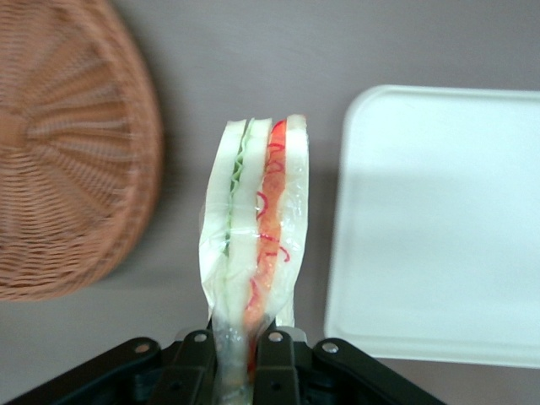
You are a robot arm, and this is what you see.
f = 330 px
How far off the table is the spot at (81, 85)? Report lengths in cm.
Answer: 1.5 centimeters
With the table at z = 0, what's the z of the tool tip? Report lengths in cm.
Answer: 15.6 centimeters
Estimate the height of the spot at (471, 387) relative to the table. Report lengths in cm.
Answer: 0.0 centimeters
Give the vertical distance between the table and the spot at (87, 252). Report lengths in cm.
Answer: 3.7 centimeters
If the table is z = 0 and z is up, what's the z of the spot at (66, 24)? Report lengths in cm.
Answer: 1.7 centimeters
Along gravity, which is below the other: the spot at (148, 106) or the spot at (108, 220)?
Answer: the spot at (108, 220)
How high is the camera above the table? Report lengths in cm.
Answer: 29.8 centimeters
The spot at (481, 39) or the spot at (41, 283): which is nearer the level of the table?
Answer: the spot at (481, 39)
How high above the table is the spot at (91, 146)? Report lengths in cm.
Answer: 1.5 centimeters
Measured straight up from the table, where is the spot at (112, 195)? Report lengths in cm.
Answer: 1.7 centimeters
